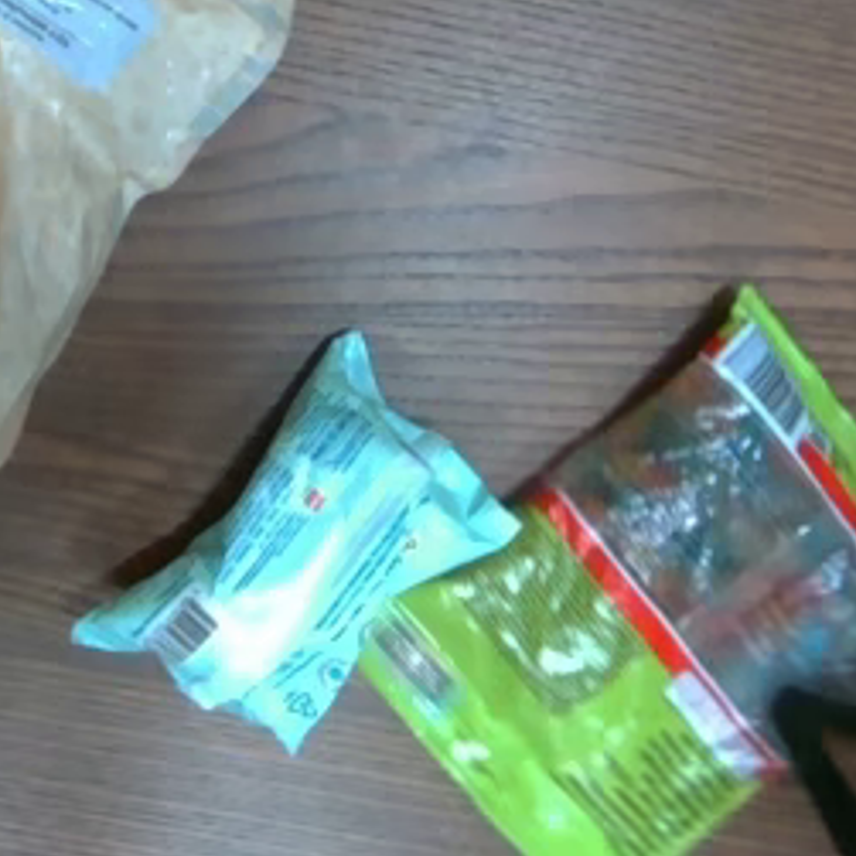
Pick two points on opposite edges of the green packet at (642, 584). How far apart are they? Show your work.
Physical size ≈ 12.5 cm
Edge pixels: (550, 468), (779, 757)
Size in the image = √((779 − 550)² + (757 − 468)²) = 369 px
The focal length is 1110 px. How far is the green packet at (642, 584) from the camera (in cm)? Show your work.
Depth = focal length × physical size / size in the image = 1110 × 12.5 / 369 = 37.6 cm
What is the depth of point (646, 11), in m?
0.38
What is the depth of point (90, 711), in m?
0.38
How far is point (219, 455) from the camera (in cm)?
37.6
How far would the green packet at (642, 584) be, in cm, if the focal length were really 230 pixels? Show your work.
Depth = focal length × physical size / size in the image = 230 × 12.5 / 369 = 7.8 cm
